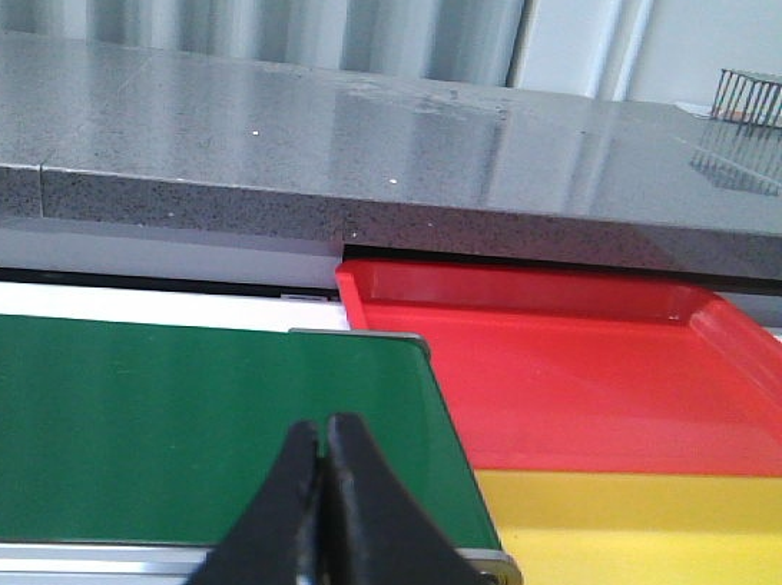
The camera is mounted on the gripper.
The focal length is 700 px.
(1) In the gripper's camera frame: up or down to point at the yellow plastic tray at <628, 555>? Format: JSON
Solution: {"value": "down"}
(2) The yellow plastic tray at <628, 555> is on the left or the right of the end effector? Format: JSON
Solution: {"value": "right"}
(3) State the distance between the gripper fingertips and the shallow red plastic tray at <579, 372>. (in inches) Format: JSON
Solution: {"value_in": 17.2}
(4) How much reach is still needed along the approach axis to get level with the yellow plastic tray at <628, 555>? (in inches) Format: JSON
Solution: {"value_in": 7.4}
